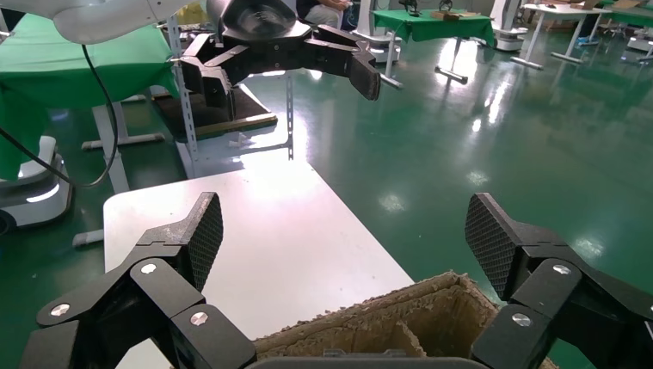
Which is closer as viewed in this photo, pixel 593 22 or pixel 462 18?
pixel 462 18

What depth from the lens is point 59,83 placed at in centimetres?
122.8

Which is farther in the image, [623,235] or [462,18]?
[462,18]

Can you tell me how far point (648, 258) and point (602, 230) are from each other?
0.23m

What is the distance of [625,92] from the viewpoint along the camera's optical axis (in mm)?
4066

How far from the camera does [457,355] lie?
475 mm

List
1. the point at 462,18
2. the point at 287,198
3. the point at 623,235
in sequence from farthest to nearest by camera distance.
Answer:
the point at 462,18, the point at 623,235, the point at 287,198

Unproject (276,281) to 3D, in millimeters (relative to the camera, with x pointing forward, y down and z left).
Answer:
(783, 203, 105)

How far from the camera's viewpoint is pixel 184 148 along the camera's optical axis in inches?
83.19

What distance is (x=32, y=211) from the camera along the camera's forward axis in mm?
1643

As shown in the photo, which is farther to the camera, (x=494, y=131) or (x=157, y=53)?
(x=494, y=131)

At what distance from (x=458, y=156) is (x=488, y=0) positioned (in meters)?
4.68

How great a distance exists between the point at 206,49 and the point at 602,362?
31.2cm

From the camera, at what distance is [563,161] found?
107.74 inches

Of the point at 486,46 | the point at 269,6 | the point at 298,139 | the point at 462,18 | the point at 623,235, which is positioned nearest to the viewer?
the point at 269,6

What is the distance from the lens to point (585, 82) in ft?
14.14

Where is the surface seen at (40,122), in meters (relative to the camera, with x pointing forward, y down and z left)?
(1.406, -0.238, 1.099)

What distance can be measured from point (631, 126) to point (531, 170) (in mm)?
1524

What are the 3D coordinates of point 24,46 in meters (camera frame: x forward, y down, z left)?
(1.414, -0.538, 1.172)

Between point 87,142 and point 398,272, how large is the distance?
2330 millimetres

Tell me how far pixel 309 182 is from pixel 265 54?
785mm

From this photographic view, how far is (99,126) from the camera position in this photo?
4.650 feet

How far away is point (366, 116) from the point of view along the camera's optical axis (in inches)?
126.01
